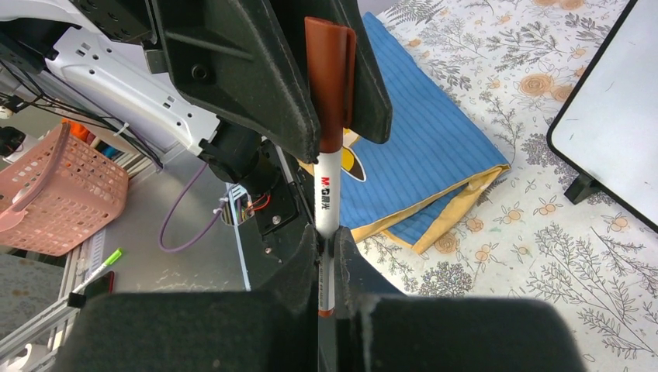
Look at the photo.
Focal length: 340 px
### If you measured straight from point 557,164 to point 111,287 with a ruler, what would you get?
Roughly 76.3 cm in a straight line.

### If you stretched a string from point 625,349 straight to point 63,26, how long would it be?
Close to 65.5 cm.

### Which of point 625,349 and point 458,158 is at the front, depth-wise?
I'd say point 625,349.

### Is point 63,26 further away from the camera than point 111,287? Answer yes or no.
No.

### Looking at this photo, what's the depth of point 159,270?
It's 60.6 cm away.

### Could you check if point 445,290 is closer to the camera than 16 cm? Answer yes or no.
No.

### Along the viewing direction, how far away is point 557,164?
It's 38.8 cm away.

